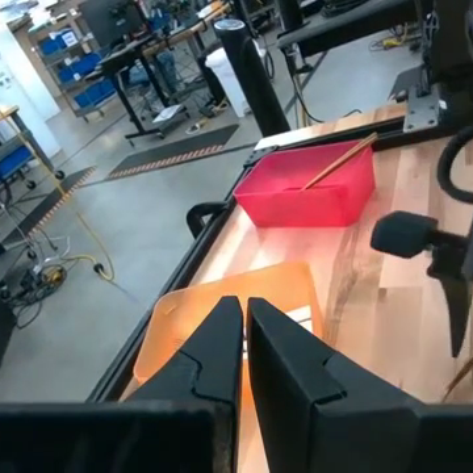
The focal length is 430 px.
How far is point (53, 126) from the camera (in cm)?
614.8
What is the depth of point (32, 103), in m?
5.939
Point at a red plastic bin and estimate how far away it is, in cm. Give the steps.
Location: (281, 205)
Edges: (236, 190), (373, 182)
Apparent span = √((373 − 236)² + (190 − 182)²) = 137 px
True span ≈ 20.1 cm
Distance = focal length × true span / apparent span = 430 × 20.1 / 137 = 63.1 cm
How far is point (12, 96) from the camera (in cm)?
578.0
